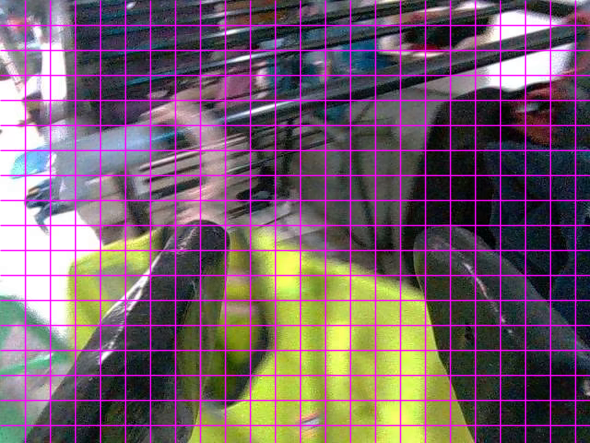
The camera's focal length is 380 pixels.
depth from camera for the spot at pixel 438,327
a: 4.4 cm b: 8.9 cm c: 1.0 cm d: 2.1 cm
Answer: b
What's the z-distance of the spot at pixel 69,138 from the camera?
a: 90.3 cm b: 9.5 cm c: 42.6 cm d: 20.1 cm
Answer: d
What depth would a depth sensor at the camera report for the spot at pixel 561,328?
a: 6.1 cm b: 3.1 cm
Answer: a
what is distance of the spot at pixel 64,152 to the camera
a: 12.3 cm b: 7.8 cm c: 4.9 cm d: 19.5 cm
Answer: d
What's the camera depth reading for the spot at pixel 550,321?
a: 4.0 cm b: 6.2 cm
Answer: b
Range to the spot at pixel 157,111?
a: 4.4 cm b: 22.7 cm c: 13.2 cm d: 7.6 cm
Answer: b
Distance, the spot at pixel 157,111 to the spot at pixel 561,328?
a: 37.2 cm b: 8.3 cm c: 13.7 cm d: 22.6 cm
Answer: d
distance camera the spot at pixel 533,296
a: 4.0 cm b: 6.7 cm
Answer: b
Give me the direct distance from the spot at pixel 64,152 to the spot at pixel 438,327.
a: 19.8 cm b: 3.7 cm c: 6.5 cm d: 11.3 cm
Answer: a
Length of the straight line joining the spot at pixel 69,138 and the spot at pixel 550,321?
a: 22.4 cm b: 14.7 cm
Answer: a
